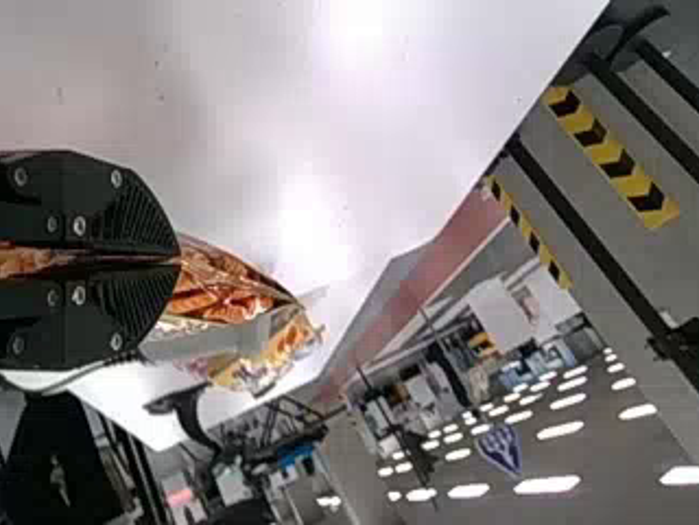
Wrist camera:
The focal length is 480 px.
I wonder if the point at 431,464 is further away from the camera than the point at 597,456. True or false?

True

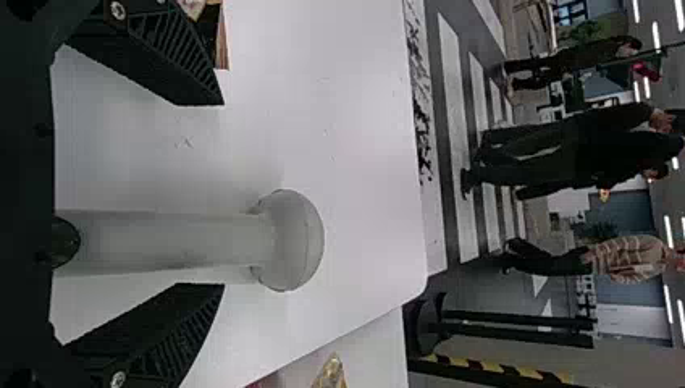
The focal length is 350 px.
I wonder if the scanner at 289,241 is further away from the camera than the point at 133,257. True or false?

True

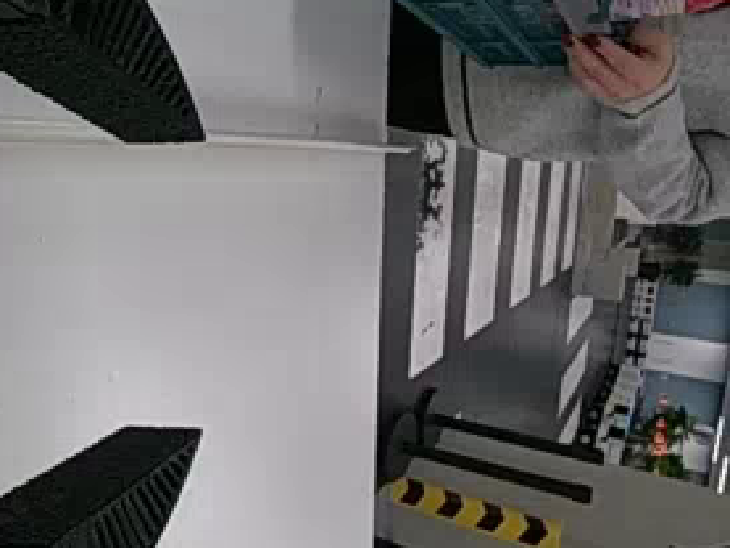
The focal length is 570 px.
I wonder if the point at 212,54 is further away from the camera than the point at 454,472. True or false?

False

